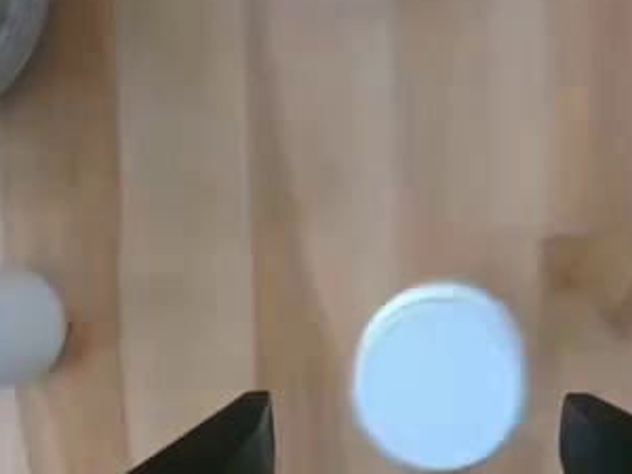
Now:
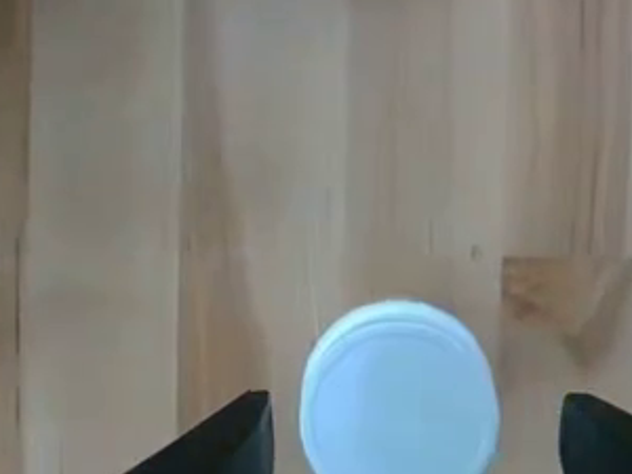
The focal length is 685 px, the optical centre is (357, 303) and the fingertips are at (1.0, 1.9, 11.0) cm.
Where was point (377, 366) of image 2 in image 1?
[418, 341]
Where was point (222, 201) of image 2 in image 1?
[286, 197]
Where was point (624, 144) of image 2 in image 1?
out of view
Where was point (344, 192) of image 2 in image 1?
[393, 183]
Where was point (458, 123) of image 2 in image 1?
[496, 113]
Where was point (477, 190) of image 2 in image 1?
[515, 175]
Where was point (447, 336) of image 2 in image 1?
[481, 314]
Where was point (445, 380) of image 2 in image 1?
[477, 354]
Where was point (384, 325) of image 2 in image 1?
[424, 306]
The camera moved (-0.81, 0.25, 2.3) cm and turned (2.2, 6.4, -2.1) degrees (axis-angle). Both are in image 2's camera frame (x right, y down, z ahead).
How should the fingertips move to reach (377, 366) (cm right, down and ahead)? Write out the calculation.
Same point in image 1: (418, 341)
Lens distortion: small
With the camera's turn undone = (418, 341) rotated by (-2.2, -6.4, 2.1) degrees = (339, 368)
Parallax in x = 339 - 377 = -38 px
Pixels from centre = 339 - 357 = -18 px
Depth = (focal length * move right - pixels from centre * move ahead) / parallax = (685 * (-0.81) - (-18) * 2.3) / (-38) = (-554.85 - (-41.4)) / (-38) = -513.45 / (-38) = 13.5 cm
Right of the camera = (x - centre x) * depth / focal length = (377 - 357) * 13.5 / 685 = 0.4 cm
Down from the camera = (y - centre y) * depth / focal length = (366 - 303) * 13.5 / 685 = 1.2 cm
From the fingertips = (right, down, depth) - fingertips = (0.4, 1.2, 13.5) - (1.0, 1.9, 11.0) = (-0.6, -0.7, 2.5) cm
Between the fingers? no
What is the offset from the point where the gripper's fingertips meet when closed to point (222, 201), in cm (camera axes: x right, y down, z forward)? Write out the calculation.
Same point in image 1: (286, 197)
Lens distortion: small
With the camera's turn undone = (286, 197) rotated by (-2.2, -6.4, 2.1) degrees = (212, 218)
Parallax in y = 218 - 201 = 17 px
Pixels from centre = 218 - 303 = -85 px
Depth = (focal length * move down - pixels from centre * move ahead) / parallax = (685 * 0.25 - (-85) * 2.3) / 17 = (171.25 - (-195.5)) / 17 = 366.75 / 17 = 21.6 cm
Right of the camera = (x - centre x) * depth / focal length = (222 - 357) * 21.6 / 685 = -4.3 cm
Down from the camera = (y - centre y) * depth / focal length = (201 - 303) * 21.6 / 685 = -3.2 cm
From the fingertips = (right, down, depth) - fingertips = (-4.3, -3.2, 21.6) - (1.0, 1.9, 11.0) = (-5.3, -5.1, 10.6) cm
Between the fingers? no
